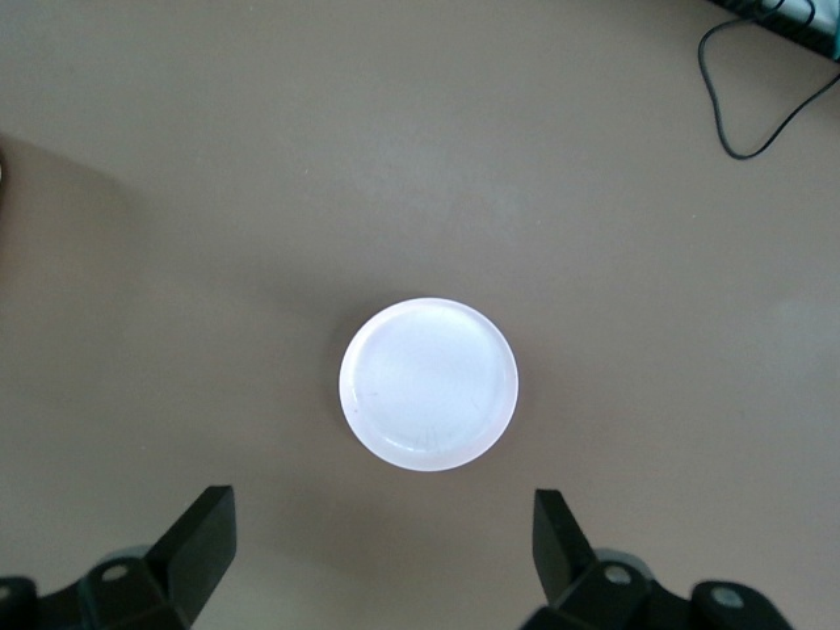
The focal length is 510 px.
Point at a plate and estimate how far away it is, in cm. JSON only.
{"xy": [427, 379], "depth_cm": 53.4}
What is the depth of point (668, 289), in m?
0.53
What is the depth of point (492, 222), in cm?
51.6
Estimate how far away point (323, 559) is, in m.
0.57
